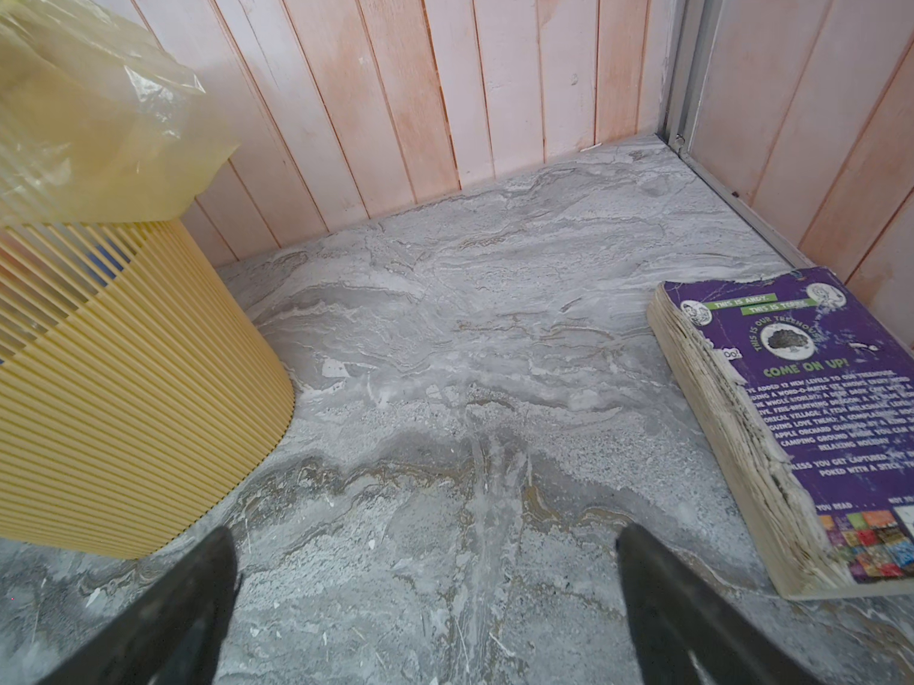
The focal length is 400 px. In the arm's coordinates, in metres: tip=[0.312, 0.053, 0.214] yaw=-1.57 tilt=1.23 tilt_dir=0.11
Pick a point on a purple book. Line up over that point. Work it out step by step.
Purple book: at (851, 413)
Going straight down, the gripper lands at: (517, 645)
Gap right in the picture ~ 0.217 m
Gap up in the picture ~ 0.096 m
Picture right, in the arm's axes = (cos(yaw), sin(yaw)) = (cos(-1.57), sin(-1.57)) = (0.001, -1.000)
Picture up, in the arm's axes = (-sin(yaw), cos(yaw)) = (1.000, 0.001)
Move = gap right * picture right + gap up * picture up = 0.217 * (0.001, -1.000) + 0.096 * (1.000, 0.001) = (0.096, -0.217) m
Goal = tip + move = (0.312, 0.053) + (0.096, -0.217) = (0.408, -0.164) m
Length of the move = sqrt(0.096**2 + (-0.217)**2) = 0.237 m
Lined up before moving (within 0.02 m)? 0.237 >= 0.02, so no
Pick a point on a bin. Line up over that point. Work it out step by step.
Bin: at (64, 371)
Going straight down, the gripper lands at: (517, 645)
Gap right in the picture ~ -0.205 m
Gap up in the picture ~ 0.101 m
Picture right, in the arm's axes = (cos(yaw), sin(yaw)) = (cos(-1.57), sin(-1.57)) = (0.001, -1.000)
Picture up, in the arm's axes = (-sin(yaw), cos(yaw)) = (1.000, 0.001)
Move = gap right * picture right + gap up * picture up = -0.205 * (0.001, -1.000) + 0.101 * (1.000, 0.001) = (0.101, 0.205) m
Goal = tip + move = (0.312, 0.053) + (0.101, 0.205) = (0.413, 0.258) m
Length of the move = sqrt(0.101**2 + 0.205**2) = 0.229 m
Lined up before moving (within 0.02 m)? 0.229 >= 0.02, so no
